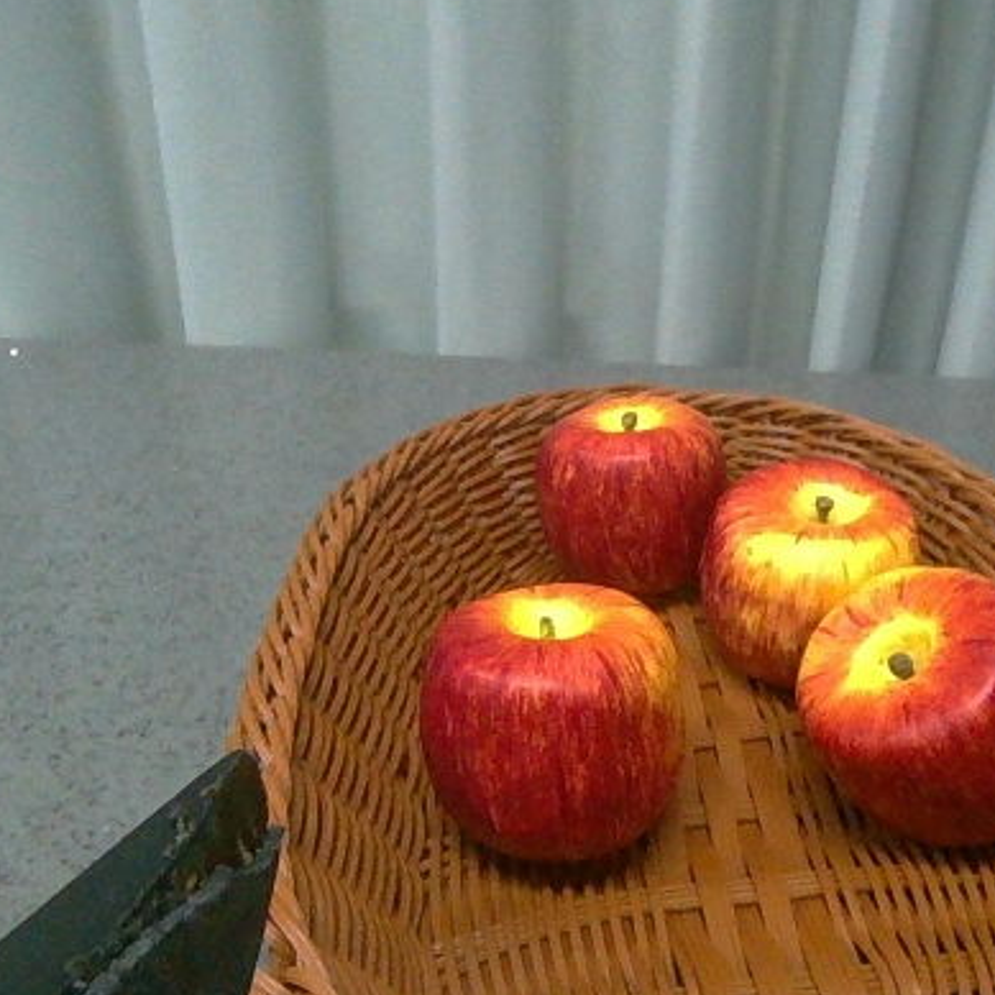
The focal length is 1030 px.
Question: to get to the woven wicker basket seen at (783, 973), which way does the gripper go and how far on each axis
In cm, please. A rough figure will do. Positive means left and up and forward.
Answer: -4, -14, 8

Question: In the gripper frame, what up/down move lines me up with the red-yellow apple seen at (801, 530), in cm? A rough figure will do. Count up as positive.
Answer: -8

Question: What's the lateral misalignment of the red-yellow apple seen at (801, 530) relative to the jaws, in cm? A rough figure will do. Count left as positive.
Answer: -6

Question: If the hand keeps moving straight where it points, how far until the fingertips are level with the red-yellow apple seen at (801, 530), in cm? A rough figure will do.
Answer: 19

